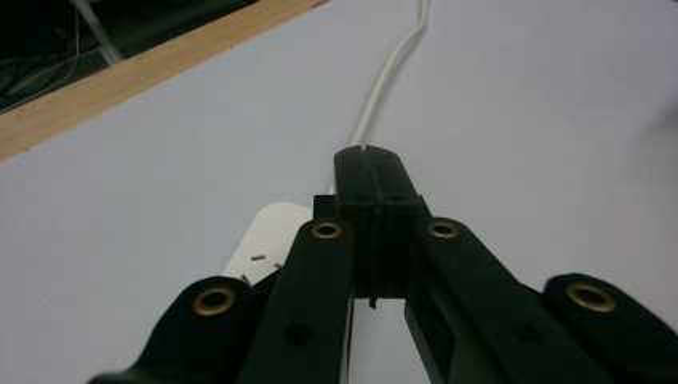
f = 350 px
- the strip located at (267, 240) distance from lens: 0.195 meters.
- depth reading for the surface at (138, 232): 0.236 meters.
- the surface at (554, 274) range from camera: 0.211 meters.
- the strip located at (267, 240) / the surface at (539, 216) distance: 0.181 meters.
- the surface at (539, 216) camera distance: 0.234 meters.
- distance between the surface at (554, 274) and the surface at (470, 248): 0.178 meters.
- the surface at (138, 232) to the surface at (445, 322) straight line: 0.232 meters.
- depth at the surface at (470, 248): 0.071 meters.
